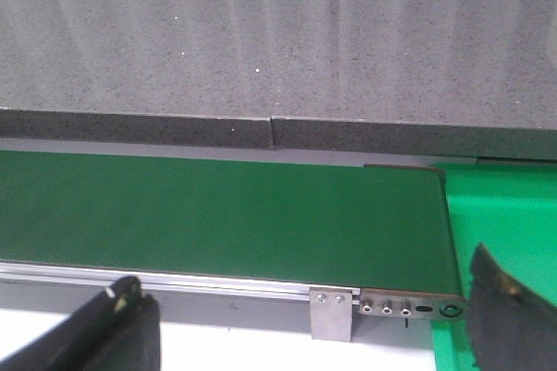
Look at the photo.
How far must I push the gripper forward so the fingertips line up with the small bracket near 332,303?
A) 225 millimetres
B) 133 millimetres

A)

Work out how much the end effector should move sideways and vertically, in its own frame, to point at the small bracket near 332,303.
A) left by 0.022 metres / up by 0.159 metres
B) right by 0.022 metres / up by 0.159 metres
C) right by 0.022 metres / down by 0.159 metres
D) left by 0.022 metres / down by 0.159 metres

C)

